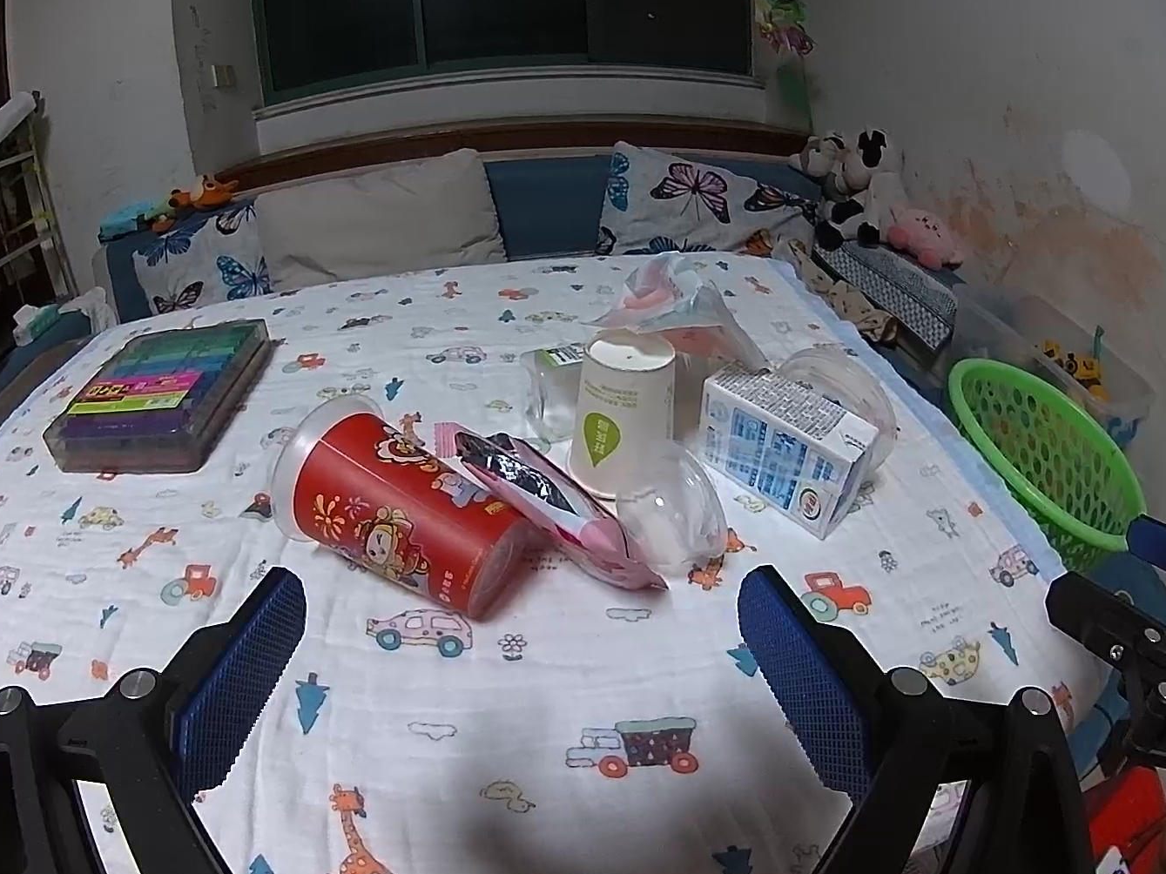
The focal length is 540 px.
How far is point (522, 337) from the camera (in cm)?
50.9
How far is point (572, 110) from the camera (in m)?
1.798
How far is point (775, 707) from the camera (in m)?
0.199
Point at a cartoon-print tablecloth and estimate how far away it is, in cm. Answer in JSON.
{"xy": [518, 742], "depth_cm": 20.1}
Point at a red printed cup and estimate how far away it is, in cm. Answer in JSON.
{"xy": [406, 517], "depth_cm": 23.8}
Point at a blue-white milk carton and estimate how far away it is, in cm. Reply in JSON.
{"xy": [783, 452], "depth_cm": 27.9}
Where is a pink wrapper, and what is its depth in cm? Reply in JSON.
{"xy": [549, 516], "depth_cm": 23.3}
